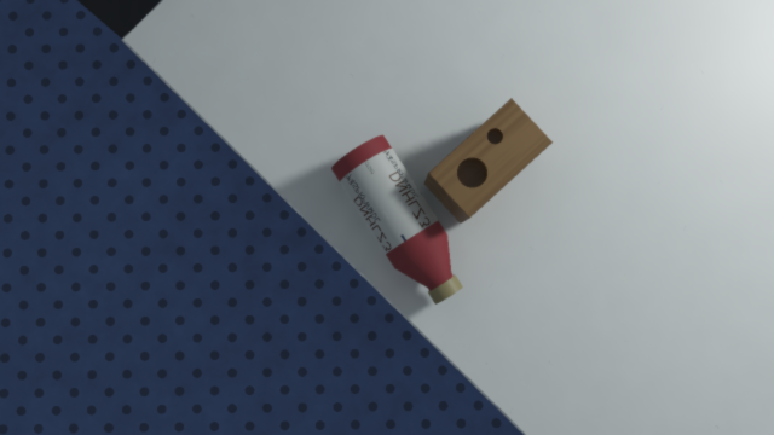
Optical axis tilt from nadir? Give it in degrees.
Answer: 4
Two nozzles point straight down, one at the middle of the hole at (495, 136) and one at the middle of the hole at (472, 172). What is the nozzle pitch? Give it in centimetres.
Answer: 3.7
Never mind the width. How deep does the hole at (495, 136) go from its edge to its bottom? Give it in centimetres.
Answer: 1.2
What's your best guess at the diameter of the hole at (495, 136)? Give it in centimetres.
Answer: 1.4
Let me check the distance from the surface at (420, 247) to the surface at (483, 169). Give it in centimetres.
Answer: 8.7
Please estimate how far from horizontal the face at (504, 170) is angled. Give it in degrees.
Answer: 0
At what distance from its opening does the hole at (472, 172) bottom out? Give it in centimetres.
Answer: 1.9
